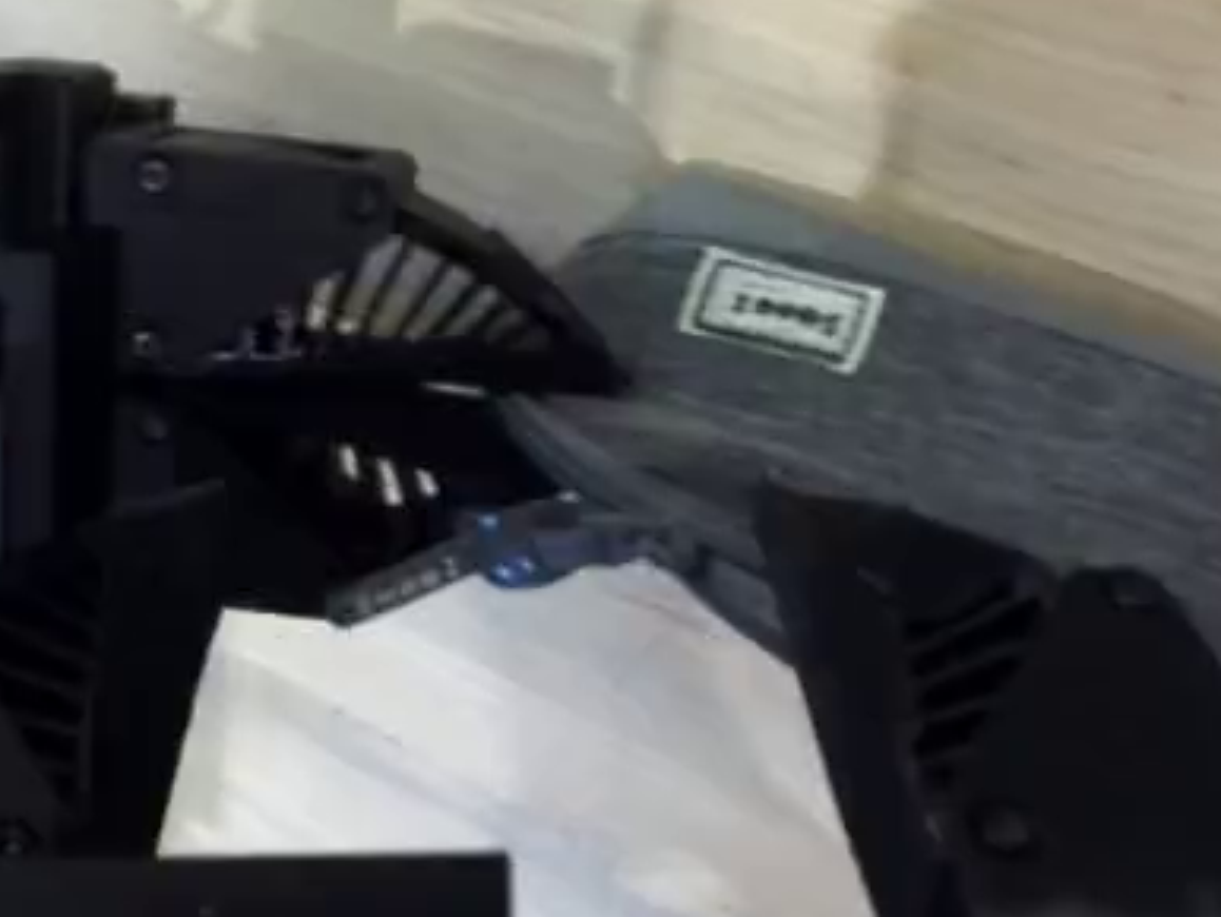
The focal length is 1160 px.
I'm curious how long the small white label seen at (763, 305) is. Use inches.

1.5 in.

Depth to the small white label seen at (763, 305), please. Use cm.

23.4 cm.

